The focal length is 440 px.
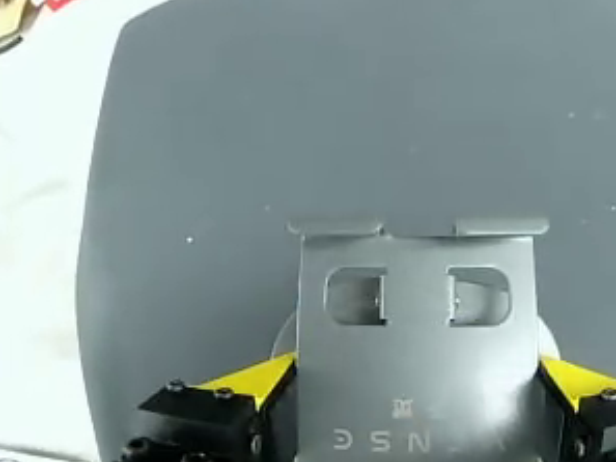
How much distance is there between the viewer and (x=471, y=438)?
0.092 metres

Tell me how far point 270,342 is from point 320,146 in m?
0.130

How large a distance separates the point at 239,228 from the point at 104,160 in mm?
144

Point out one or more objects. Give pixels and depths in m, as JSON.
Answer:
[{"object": "stand", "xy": [417, 373], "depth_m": 0.097}]

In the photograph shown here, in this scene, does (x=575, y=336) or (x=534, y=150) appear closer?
(x=575, y=336)

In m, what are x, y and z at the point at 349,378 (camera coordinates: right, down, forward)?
(0.009, 0.035, 0.101)

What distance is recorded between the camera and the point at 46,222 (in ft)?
4.394

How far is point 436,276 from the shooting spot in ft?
0.323

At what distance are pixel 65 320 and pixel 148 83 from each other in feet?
3.771

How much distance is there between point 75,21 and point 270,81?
1.883m

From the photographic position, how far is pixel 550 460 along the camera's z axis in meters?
0.082

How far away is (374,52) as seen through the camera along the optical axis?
29.9 centimetres

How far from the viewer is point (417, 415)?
0.315 feet

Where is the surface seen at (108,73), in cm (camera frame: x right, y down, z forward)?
(-19.4, -13.8, 36.3)

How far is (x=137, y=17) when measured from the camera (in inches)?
14.89

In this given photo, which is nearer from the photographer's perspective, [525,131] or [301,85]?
[525,131]

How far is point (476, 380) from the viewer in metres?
0.095

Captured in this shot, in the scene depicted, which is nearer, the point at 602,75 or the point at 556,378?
the point at 556,378
